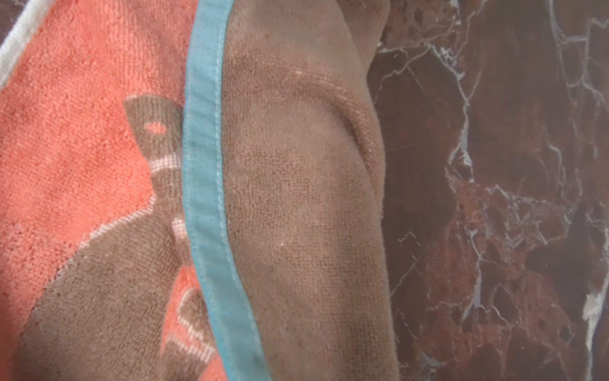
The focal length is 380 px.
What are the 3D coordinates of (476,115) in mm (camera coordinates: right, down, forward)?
(105, -43, 247)

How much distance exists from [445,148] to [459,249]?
0.057m

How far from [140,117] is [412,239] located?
0.156 m

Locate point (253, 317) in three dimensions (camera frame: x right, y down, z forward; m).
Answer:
(-0.015, 0.034, 0.108)

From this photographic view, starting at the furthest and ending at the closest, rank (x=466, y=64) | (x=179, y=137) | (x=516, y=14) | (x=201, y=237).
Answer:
(x=516, y=14), (x=466, y=64), (x=179, y=137), (x=201, y=237)

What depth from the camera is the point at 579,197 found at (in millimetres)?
290

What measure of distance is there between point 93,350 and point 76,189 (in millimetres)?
58

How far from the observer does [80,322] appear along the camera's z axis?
0.140m

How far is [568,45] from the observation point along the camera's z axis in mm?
288

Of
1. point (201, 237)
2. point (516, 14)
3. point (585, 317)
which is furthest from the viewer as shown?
point (585, 317)

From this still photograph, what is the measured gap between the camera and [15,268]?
0.439ft

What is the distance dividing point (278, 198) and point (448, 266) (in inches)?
5.71

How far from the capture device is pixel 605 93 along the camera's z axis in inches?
12.08

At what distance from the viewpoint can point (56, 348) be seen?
138 mm

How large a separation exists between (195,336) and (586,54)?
0.328 meters

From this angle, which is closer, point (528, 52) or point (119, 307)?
point (119, 307)

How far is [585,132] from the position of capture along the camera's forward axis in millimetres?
295

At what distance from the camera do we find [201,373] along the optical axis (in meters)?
0.114

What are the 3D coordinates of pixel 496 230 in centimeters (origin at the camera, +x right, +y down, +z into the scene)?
(12.0, 2.4, 25.2)

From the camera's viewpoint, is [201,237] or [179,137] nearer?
[201,237]

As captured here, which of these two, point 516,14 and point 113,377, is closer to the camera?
point 113,377

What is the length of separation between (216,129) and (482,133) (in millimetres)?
182

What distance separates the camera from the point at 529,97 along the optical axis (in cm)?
26.9
